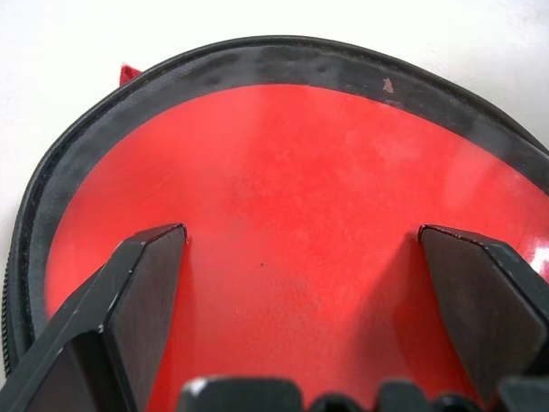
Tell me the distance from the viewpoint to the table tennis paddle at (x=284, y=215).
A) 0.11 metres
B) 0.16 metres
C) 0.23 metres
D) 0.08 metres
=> A
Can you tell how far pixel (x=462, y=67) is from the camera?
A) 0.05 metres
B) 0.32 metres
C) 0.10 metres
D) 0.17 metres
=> D
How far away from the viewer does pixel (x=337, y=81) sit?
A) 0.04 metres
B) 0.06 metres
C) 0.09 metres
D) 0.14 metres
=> D
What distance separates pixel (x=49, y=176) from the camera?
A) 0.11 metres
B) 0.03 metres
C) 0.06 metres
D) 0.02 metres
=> A
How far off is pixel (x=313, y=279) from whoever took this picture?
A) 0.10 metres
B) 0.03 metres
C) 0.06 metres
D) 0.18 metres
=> A
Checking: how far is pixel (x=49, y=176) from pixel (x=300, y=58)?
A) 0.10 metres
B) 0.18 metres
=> A
